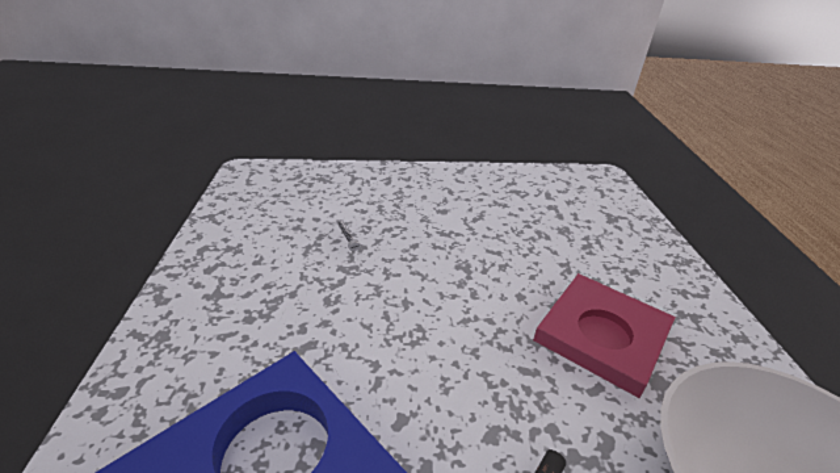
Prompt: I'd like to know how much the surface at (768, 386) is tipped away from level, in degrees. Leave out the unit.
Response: 56

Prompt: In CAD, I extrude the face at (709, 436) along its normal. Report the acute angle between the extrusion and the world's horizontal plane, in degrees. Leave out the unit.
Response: 70

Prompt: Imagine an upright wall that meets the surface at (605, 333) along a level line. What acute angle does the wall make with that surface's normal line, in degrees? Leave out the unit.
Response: 0

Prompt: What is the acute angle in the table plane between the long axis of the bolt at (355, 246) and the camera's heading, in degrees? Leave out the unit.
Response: 28

